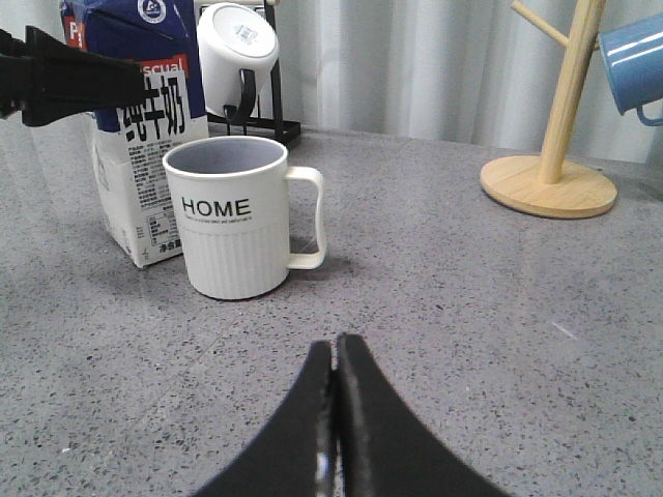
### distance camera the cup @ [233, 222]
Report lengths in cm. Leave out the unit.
32.8

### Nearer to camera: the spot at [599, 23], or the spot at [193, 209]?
spot at [193, 209]

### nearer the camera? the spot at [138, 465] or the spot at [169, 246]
spot at [138, 465]

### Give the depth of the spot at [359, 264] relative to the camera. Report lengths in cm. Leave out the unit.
40.5

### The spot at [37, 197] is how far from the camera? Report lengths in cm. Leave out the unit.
51.5

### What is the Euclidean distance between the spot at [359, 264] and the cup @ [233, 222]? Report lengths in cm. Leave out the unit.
12.0

